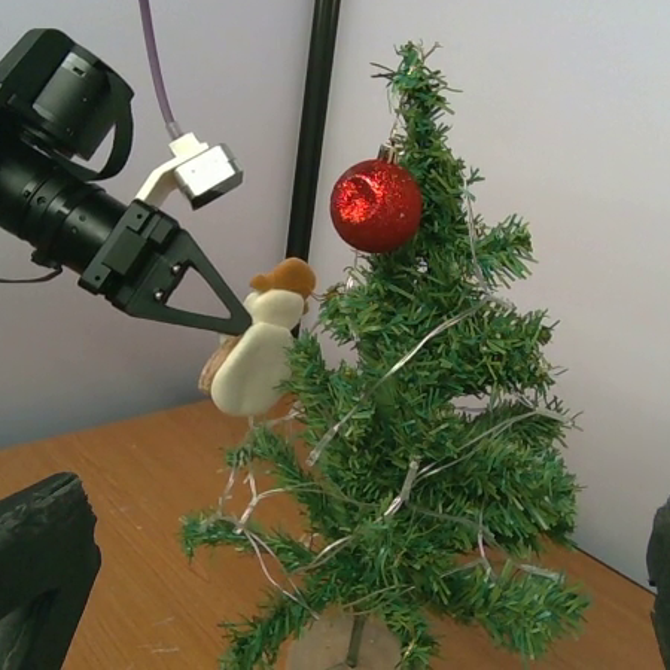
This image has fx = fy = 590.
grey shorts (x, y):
no grey shorts visible
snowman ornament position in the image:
(255, 361)
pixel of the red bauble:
(374, 206)
